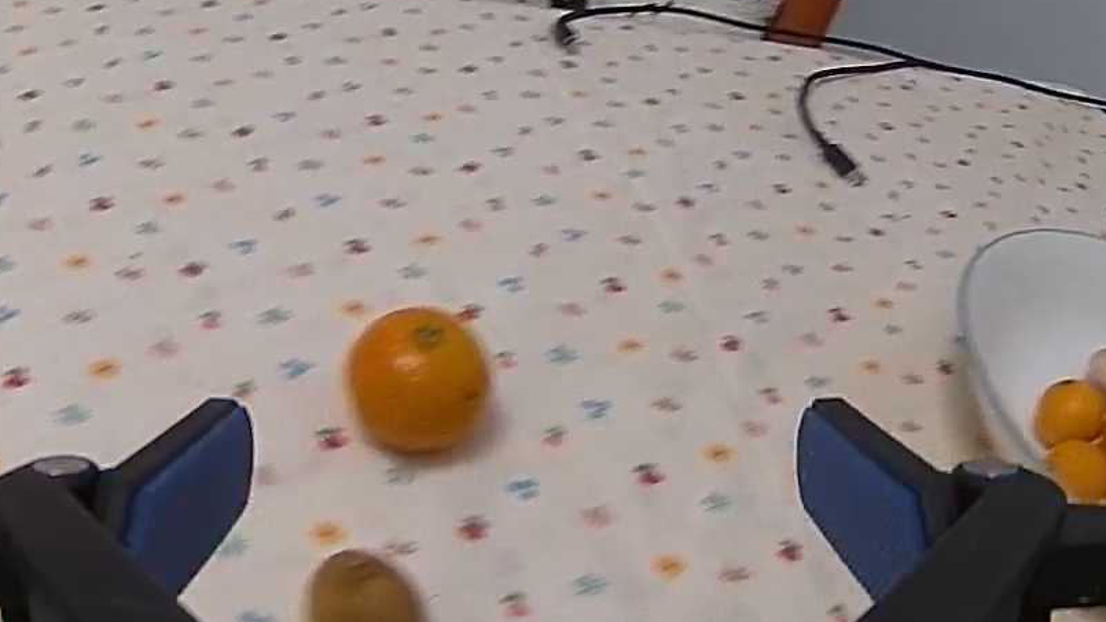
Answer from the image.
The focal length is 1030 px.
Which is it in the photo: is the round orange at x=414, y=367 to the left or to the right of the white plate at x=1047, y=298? left
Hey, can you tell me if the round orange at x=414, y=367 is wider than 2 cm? yes
